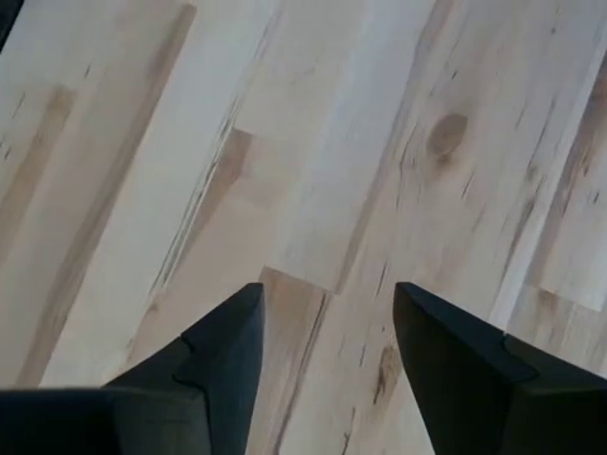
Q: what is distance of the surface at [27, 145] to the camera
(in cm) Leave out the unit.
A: 22.4
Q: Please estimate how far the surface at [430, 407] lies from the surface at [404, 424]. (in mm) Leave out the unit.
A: 148
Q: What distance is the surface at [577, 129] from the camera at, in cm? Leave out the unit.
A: 22.6
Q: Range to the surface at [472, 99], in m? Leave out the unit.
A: 0.227
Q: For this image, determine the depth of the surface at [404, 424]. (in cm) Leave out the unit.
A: 21.4
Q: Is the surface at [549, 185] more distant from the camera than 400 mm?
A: No.
